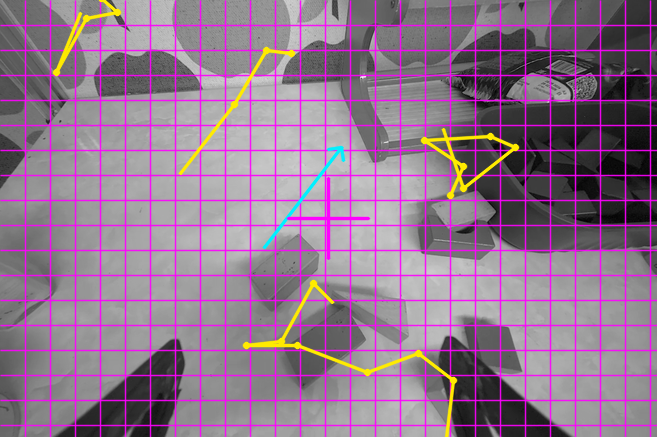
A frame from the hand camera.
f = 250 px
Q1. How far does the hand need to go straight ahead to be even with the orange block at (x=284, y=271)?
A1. 11.1 centimeters

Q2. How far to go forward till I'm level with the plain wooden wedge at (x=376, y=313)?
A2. 8.0 centimeters

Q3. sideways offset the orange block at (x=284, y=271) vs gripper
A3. 2.1 centimeters left

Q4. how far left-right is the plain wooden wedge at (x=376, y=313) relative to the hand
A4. 5.4 centimeters right

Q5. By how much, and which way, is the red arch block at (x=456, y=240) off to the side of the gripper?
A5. 14.1 centimeters right

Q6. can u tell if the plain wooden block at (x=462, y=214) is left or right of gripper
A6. right

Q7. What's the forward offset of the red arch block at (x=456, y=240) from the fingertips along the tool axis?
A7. 13.8 centimeters

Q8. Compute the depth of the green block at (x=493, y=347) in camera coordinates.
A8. 19.9 centimeters

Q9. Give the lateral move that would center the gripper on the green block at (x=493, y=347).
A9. 14.6 centimeters right

